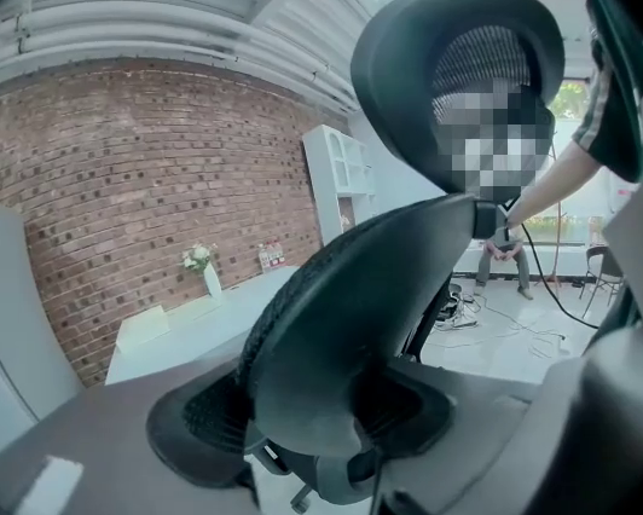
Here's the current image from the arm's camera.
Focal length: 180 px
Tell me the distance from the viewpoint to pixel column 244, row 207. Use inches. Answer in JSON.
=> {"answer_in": 49.3}
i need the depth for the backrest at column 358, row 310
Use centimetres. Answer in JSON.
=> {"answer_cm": 6.1}
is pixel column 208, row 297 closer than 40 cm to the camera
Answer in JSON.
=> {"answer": false}
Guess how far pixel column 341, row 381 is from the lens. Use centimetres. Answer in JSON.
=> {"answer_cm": 6.5}
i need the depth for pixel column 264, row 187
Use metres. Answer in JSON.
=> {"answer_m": 1.381}
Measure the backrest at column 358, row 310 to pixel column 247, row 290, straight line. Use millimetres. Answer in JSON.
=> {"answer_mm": 1101}
